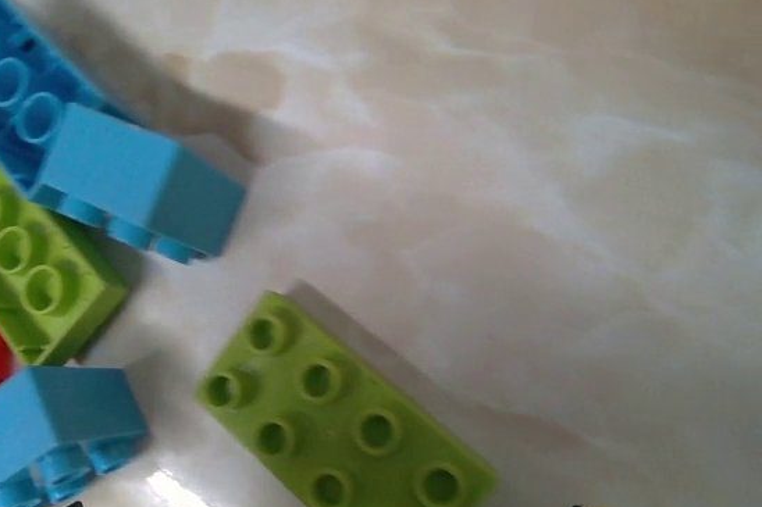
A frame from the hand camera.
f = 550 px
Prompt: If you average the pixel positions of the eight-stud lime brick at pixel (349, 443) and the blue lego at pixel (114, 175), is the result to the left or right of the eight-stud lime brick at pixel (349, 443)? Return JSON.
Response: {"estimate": "left"}

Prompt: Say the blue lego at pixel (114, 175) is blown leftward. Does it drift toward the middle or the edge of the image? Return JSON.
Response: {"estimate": "the edge"}

